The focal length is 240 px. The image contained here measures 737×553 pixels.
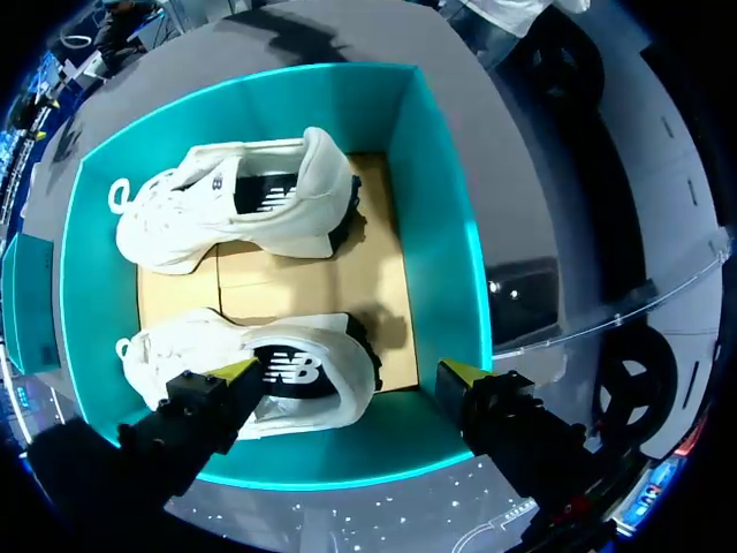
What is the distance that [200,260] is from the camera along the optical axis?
24.3 centimetres

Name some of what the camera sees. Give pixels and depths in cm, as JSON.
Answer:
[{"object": "shoebox", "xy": [433, 172], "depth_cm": 16.1}]

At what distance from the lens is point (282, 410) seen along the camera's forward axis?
0.180 m

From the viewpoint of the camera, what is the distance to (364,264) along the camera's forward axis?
10.31 inches

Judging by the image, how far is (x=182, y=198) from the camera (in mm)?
160

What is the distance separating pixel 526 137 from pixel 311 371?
0.512m

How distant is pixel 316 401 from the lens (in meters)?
0.189

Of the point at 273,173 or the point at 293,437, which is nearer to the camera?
the point at 293,437

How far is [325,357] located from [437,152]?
0.156m

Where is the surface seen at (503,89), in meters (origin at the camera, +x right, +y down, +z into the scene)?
(0.306, -0.399, 0.337)

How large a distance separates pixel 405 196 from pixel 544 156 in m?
0.357

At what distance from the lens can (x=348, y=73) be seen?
14.3 centimetres

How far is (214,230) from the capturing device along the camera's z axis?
0.161 m

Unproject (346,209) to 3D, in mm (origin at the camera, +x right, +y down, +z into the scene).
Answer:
(-12, -55, 194)

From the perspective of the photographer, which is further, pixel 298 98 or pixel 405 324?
pixel 405 324

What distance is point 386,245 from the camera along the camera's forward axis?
266 mm

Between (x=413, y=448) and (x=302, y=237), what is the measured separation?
194 mm

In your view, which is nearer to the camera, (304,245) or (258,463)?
(258,463)
